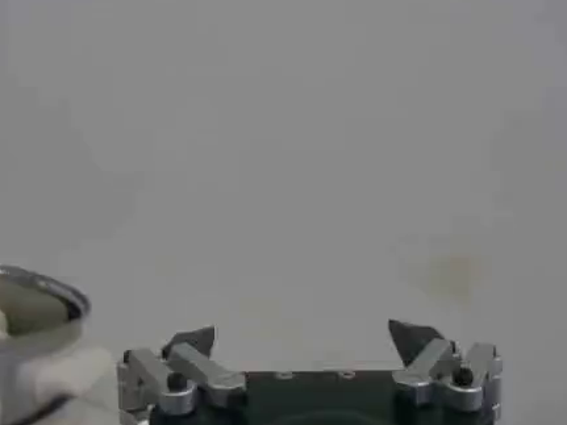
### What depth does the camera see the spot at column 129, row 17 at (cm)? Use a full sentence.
The depth at the spot at column 129, row 17 is 69.1 centimetres.

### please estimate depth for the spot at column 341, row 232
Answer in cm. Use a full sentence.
The z-distance from the camera to the spot at column 341, row 232 is 61.3 centimetres.

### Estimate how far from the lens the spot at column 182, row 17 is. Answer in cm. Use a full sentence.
The spot at column 182, row 17 sits 67.5 centimetres from the camera.

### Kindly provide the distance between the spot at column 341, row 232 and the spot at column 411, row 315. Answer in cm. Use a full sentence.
The real-world distance between the spot at column 341, row 232 and the spot at column 411, row 315 is approximately 15.2 centimetres.

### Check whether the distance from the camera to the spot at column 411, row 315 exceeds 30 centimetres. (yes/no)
yes

